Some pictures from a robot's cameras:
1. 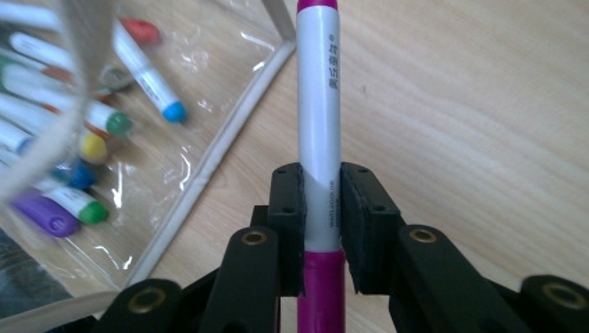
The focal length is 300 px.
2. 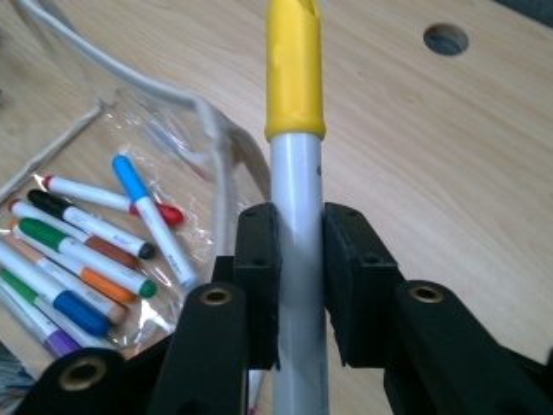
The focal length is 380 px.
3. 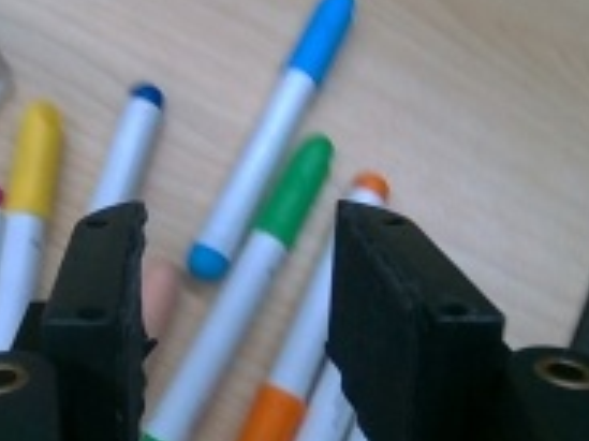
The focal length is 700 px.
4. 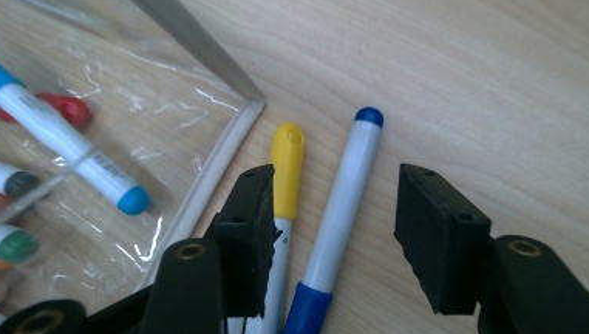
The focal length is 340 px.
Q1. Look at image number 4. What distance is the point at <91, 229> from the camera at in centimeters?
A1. 18.2

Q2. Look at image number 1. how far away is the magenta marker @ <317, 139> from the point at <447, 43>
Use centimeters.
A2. 15.3

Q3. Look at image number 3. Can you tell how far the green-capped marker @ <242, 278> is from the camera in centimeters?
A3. 24.7

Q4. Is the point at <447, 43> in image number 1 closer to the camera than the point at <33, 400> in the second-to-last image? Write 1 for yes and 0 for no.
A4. 0

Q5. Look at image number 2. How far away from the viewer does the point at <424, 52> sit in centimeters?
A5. 41.4

